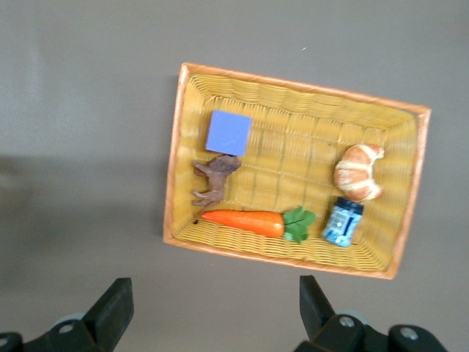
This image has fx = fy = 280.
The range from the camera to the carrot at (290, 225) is 484 millimeters.
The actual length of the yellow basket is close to 396 millimeters.
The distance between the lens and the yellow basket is 492 millimeters.
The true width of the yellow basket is 282 millimeters.
